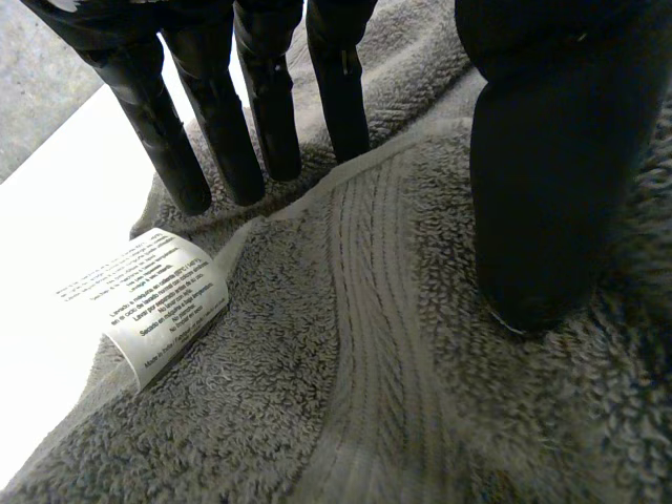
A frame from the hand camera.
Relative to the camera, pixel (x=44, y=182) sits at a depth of 46.0 cm.
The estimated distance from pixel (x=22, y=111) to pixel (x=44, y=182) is 16.4 cm.
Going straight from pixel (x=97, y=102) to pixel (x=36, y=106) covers 7.6 cm.
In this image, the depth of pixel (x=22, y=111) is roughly 54.4 cm.
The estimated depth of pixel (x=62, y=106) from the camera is 57.9 cm.
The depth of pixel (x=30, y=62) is 54.5 cm.
